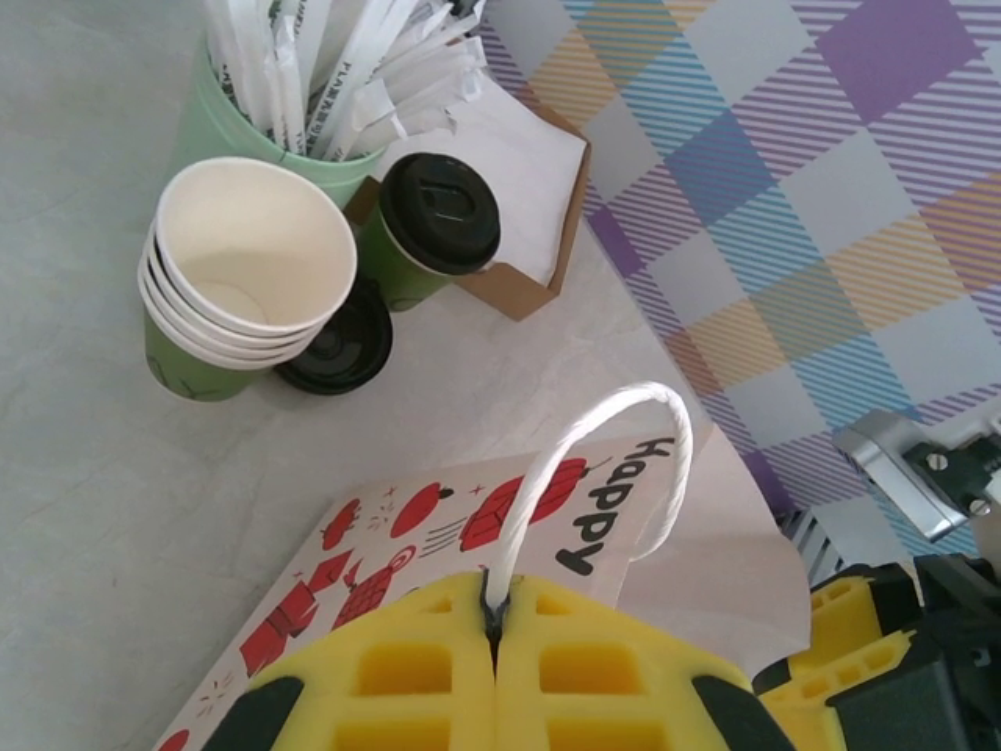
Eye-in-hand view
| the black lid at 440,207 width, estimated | 87 millimetres. |
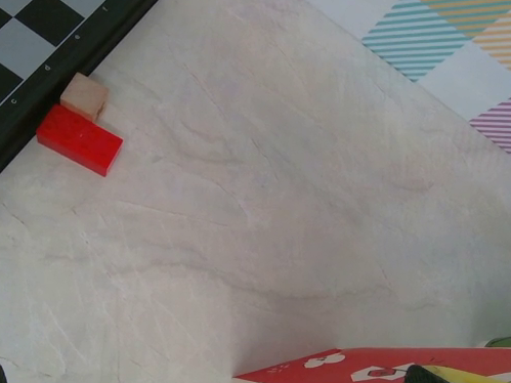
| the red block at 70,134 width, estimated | 35 millimetres. |
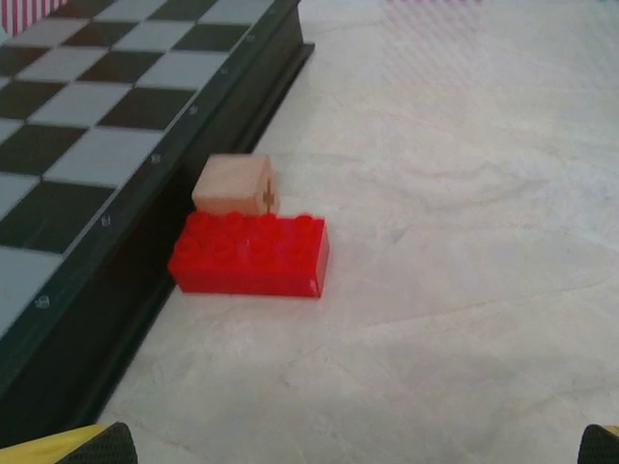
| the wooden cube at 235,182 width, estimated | 36 millimetres. |
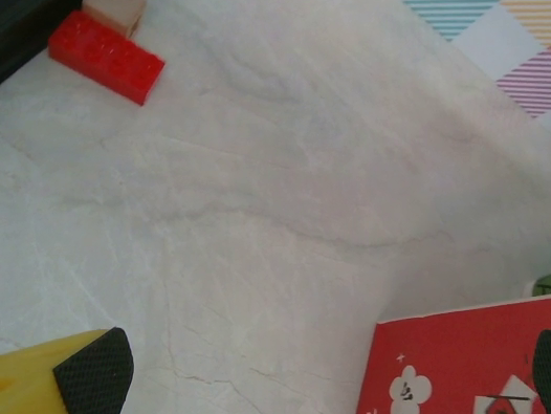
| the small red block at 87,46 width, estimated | 35 millimetres. |
